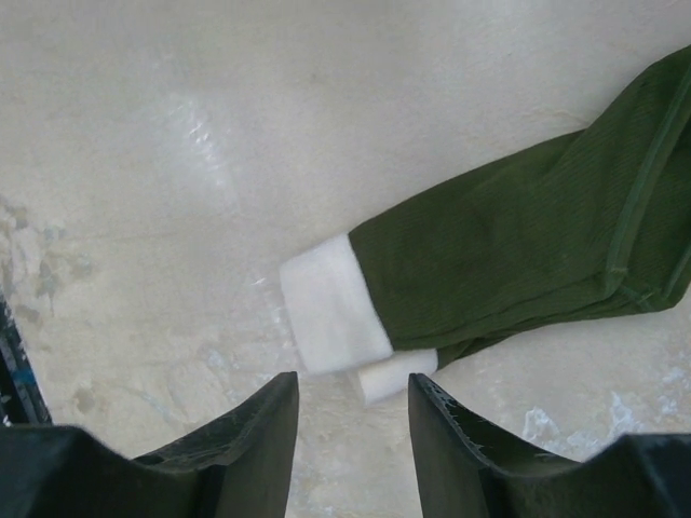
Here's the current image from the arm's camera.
Query: how far left or right do the fingers have to go to be in line with the ribbed fabric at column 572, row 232
[centimetres]
Result: right: 9.3 centimetres
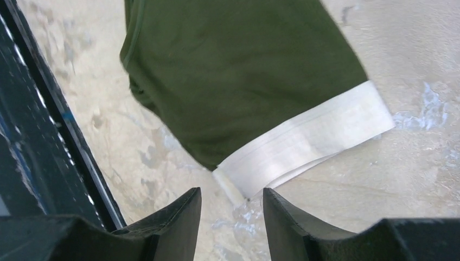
Query: how far left or right do the fingers have to go to be in line with the green cloth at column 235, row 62
[centimetres]
Result: right: 0.5 centimetres
